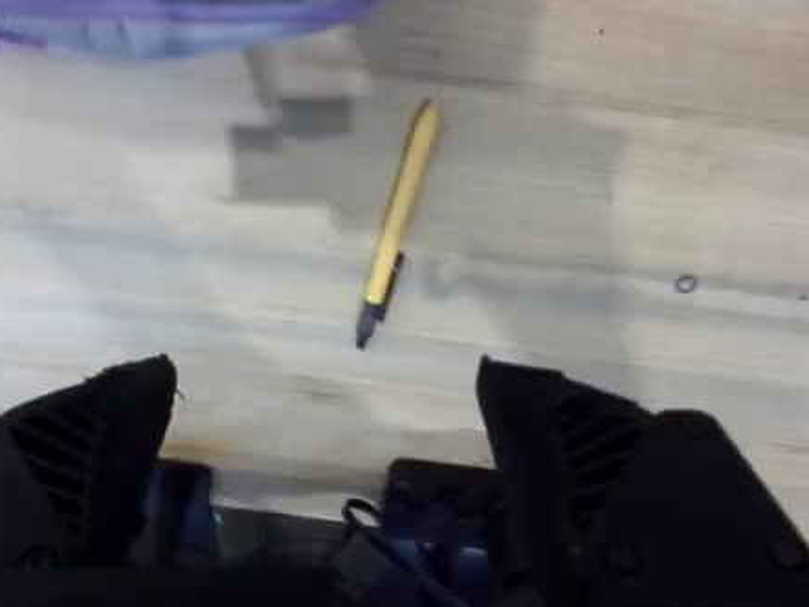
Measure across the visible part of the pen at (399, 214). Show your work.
Real size ~ 14.9 cm
Endpoints: (363, 348), (430, 100)
Size in pixels = sqrt((430 - 363)**2 + (348 - 100)**2) = 257 px
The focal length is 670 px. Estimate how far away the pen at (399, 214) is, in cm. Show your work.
Depth = focal length * real size / size in pixels = 670 * 14.9 / 257 = 38.8 cm
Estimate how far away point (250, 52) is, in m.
0.323
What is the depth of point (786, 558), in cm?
8.8
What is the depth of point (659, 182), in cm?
35.0
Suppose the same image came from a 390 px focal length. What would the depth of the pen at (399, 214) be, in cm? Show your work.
Depth = focal length * real size / size in pixels = 390 * 14.9 / 257 = 22.6 cm
